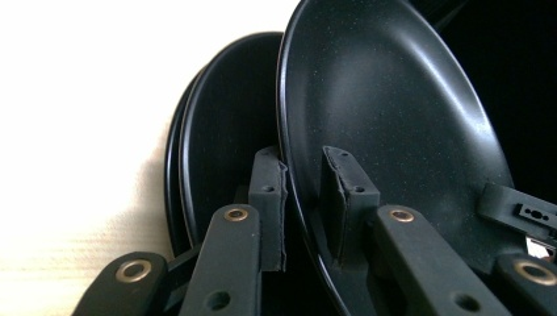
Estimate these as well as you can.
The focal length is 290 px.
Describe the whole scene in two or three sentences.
A dark gripper reaches in from the bottom of the photo, with its jaws around the rim of a tilted, shiny black plate. More black plates are behind it on the left. The left side of the background is a bright, pale surface, while the upper right is very dark.
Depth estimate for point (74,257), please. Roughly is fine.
10 cm.
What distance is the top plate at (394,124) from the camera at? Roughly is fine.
19 cm.
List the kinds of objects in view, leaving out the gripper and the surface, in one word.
Plates
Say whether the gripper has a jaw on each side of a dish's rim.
Yes, one jaw is on either side of the rim.
